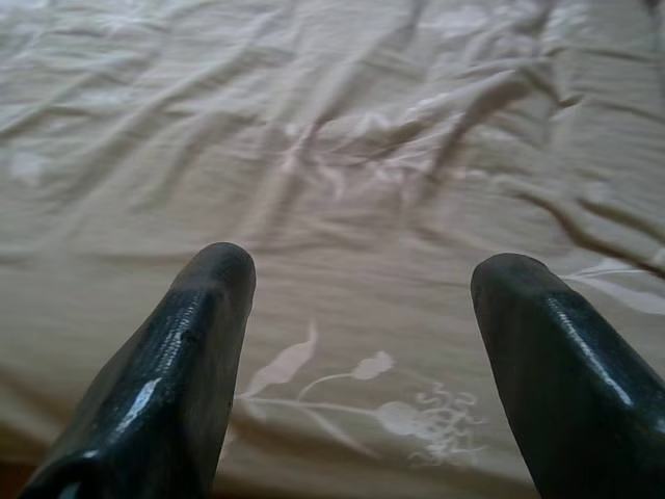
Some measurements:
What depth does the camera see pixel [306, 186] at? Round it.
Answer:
Approximately 37 centimeters.
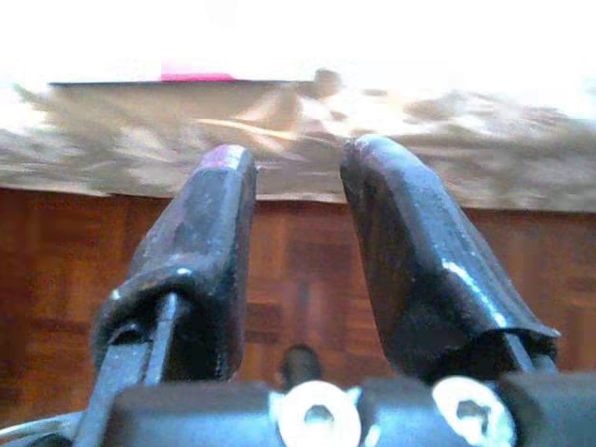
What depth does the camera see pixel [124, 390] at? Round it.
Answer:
Approximately 5 centimeters.
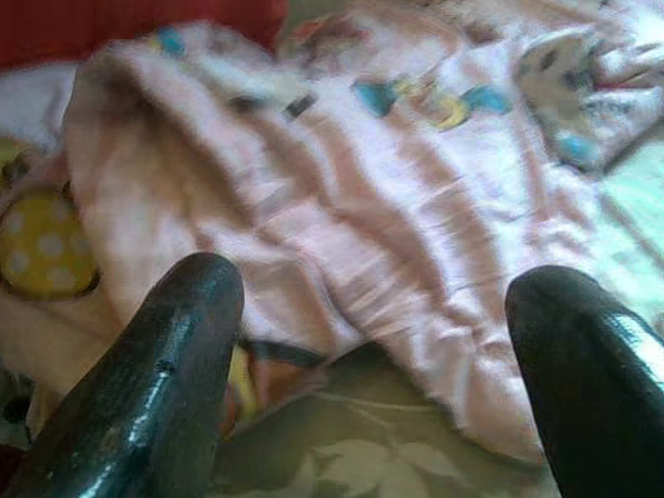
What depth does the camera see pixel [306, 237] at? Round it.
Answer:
Approximately 30 centimeters.
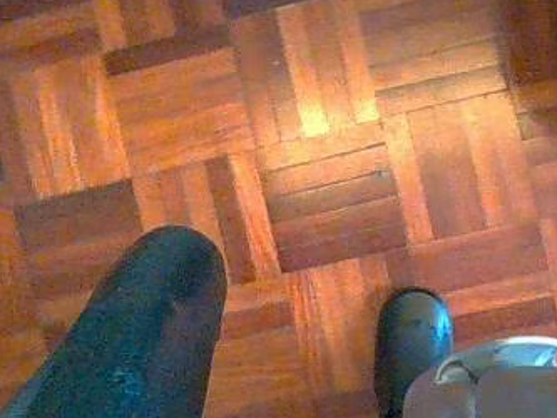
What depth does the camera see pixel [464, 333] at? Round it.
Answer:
Approximately 62 centimeters.
